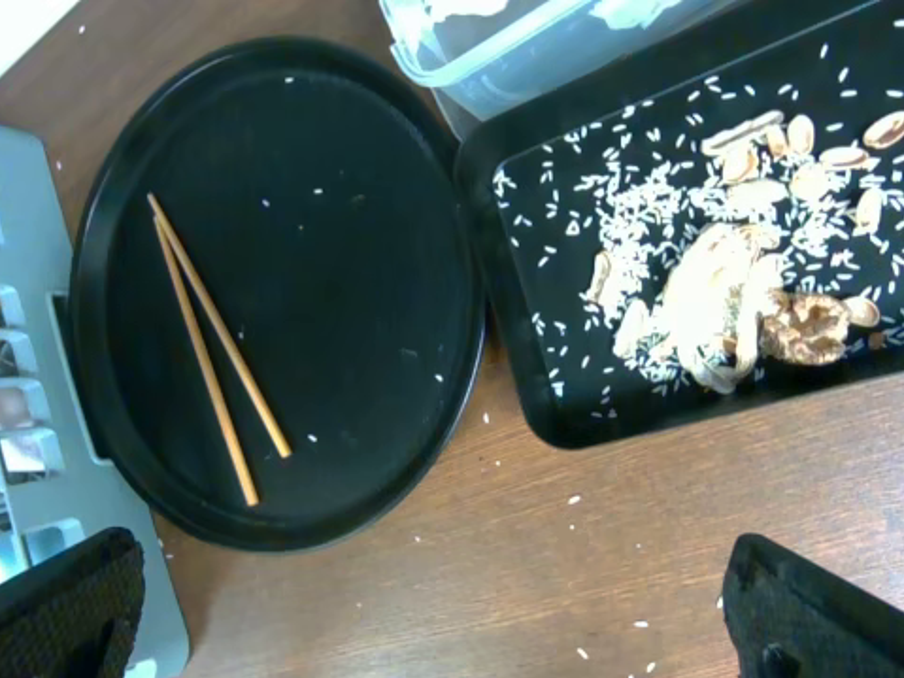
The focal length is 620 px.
> The shallow black rectangular tray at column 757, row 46 sideways from the fingers: how far in millimetres? No need to be exact.
170 right
> Question for the scene: gripper goes 120 millimeters ahead in its facing direction — is the shallow black rectangular tray still beyond it? Answer yes or no.
Yes.
> Looking at the wrist camera feed, what's the up/down separation between the shallow black rectangular tray and the gripper's pointing line in millimetres? No need to be exact.
78 up
